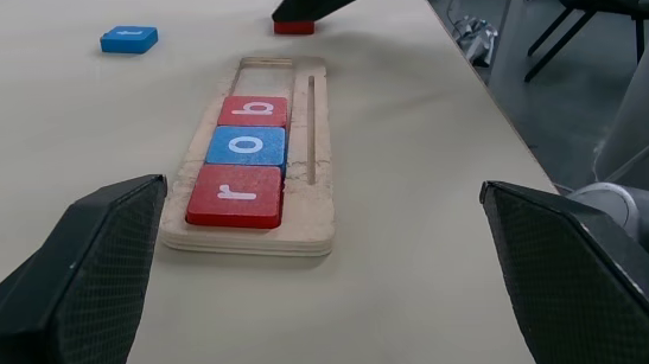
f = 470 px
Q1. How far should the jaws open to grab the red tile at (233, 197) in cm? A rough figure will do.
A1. 3

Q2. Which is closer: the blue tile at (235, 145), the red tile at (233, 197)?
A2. red tile

